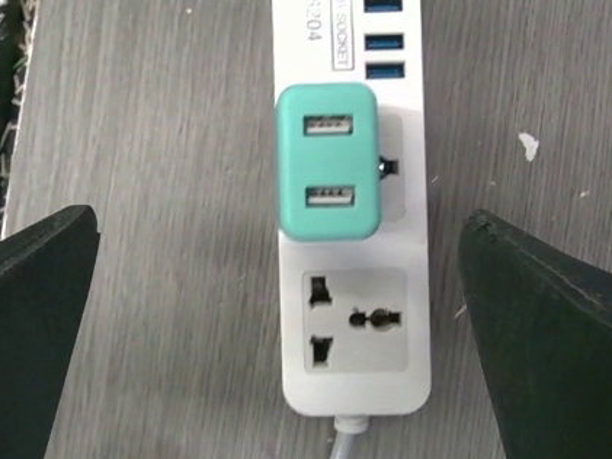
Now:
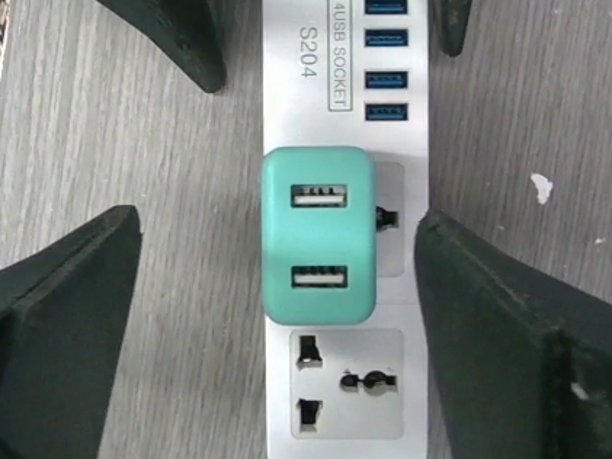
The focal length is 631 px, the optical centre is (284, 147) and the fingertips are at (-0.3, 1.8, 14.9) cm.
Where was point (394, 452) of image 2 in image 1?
[400, 384]
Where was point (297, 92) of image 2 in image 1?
[303, 54]
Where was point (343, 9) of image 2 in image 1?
out of view
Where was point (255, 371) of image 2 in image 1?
[269, 321]
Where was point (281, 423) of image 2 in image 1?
[294, 358]
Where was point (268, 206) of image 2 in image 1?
[284, 134]
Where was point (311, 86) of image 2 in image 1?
[316, 48]
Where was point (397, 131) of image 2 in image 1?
[395, 87]
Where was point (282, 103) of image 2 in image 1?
[290, 65]
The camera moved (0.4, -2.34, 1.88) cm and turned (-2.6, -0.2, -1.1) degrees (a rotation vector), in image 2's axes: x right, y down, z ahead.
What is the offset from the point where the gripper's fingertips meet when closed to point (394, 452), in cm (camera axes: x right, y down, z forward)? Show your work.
In image 1: (400, 384)
Lens distortion: small
Without the rotation = (400, 384) rotated by (2.6, 0.2, 1.1) degrees = (396, 354)
Shift in y = 354 - 452 = -98 px
Pixels from centre = 354 - 147 = 207 px
Depth = (focal length × move down - pixels from centre × move ahead) / shift = (631 × (-2.34) - 207 × 1.88) / (-98) = (-1476.54 - 389.16) / (-98) = -1865.7 / (-98) = 19.0 cm
Right of the camera = (x - centre x) × depth / focal length = (394 - 284) × 19.0 / 631 = 3.3 cm
Down from the camera = (y - centre y) × depth / focal length = (452 - 147) × 19.0 / 631 = 9.2 cm
Offset = (right, down, depth) - fingertips = (3.3, 9.2, 19.0) - (-0.3, 1.8, 14.9) = (3.6, 7.4, 4.1) cm
Between the fingers? no
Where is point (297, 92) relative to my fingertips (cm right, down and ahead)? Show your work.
In image 1: (303, 54)
Lens distortion: small
Without the rotation = (303, 54) rotated by (2.6, 0.2, 1.1) degrees = (307, 25)
Shift in y = 25 - 92 = -67 px
Pixels from centre = 25 - 147 = -122 px
Depth = (focal length × move down - pixels from centre × move ahead) / shift = (631 × (-2.34) - (-122) × 1.88) / (-67) = (-1476.54 - (-229.36)) / (-67) = -1247.18 / (-67) = 18.6 cm
Right of the camera = (x - centre x) × depth / focal length = (297 - 284) × 18.6 / 631 = 0.4 cm
Down from the camera = (y - centre y) × depth / focal length = (92 - 147) × 18.6 / 631 = -1.6 cm
Offset = (right, down, depth) - fingertips = (0.4, -1.6, 18.6) - (-0.3, 1.8, 14.9) = (0.7, -3.4, 3.7) cm
Between the fingers? no
